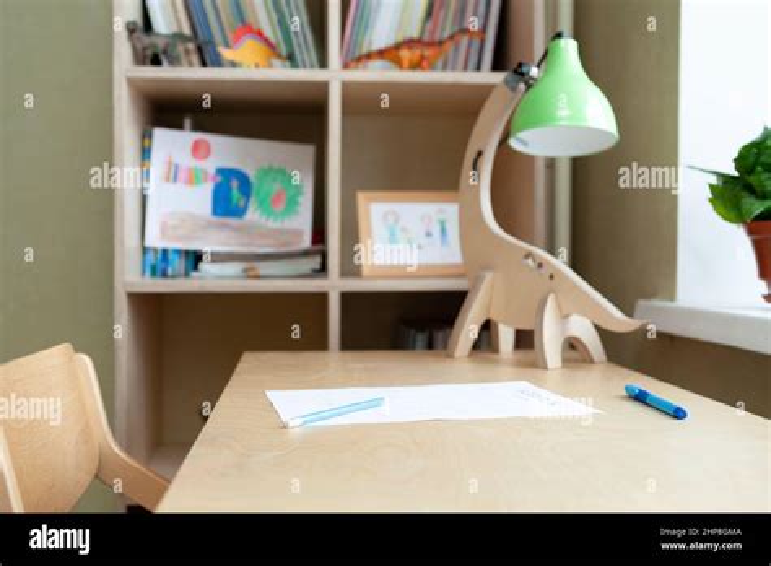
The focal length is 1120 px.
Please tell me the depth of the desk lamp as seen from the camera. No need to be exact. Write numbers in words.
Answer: One hundred fifty-four centimetres
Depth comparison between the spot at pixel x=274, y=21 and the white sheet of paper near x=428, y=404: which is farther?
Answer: The spot at pixel x=274, y=21
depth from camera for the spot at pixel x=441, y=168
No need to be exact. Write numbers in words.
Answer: Two hundred seven centimetres
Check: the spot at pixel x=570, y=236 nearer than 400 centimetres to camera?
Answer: Yes
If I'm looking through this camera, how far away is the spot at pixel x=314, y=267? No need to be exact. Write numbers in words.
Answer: One hundred eighty-five centimetres
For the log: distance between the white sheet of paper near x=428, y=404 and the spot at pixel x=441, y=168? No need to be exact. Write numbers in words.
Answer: Ninety-three centimetres
